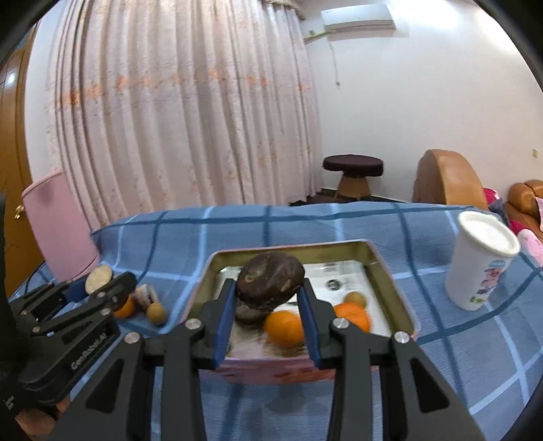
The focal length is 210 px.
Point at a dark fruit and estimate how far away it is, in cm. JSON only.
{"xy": [270, 280], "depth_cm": 10.5}
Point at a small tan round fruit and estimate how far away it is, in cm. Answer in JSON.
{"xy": [157, 314], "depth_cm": 21.0}
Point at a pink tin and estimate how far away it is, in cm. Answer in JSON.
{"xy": [397, 299], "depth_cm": 15.9}
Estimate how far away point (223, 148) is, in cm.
127.7
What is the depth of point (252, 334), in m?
0.197
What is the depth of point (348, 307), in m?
0.167
